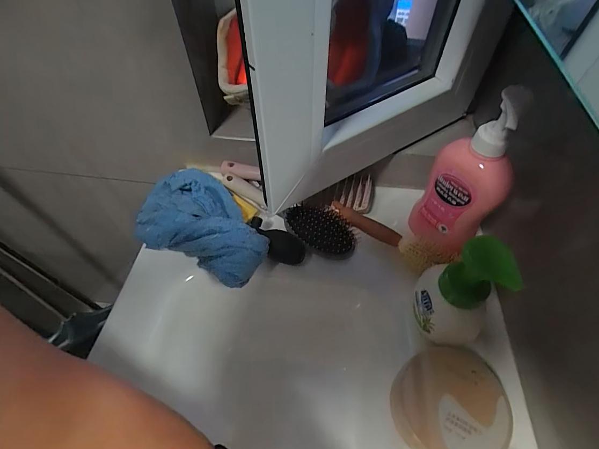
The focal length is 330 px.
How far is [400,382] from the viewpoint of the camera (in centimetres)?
34.7

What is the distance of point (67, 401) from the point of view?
0.723 feet

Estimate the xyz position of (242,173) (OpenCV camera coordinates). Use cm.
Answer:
(-9.3, -8.4, 53.7)

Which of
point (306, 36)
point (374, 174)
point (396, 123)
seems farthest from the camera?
point (374, 174)

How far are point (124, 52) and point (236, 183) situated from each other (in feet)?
0.792

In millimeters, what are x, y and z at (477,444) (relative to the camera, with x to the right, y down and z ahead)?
(165, 203, 300)

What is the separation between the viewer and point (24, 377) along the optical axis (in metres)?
0.200

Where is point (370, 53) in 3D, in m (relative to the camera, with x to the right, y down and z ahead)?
(0.098, -0.235, 0.447)

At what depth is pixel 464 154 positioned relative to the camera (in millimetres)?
373

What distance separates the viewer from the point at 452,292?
0.337 m

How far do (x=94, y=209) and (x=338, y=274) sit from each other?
2.681ft

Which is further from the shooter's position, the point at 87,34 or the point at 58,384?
the point at 87,34

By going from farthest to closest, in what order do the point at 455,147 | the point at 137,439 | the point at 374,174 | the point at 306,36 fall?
the point at 374,174
the point at 455,147
the point at 306,36
the point at 137,439

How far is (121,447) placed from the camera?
0.776 feet

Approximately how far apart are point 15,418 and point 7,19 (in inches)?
18.13

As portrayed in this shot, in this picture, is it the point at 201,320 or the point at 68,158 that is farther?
the point at 68,158

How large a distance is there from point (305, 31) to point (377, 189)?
0.322 meters

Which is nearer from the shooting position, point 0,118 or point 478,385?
point 478,385

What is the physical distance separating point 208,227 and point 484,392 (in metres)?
0.361

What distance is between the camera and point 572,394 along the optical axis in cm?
36.2

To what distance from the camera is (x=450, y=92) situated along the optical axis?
464 millimetres

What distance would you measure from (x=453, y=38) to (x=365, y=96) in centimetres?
12.6

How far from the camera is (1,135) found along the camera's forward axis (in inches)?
23.30
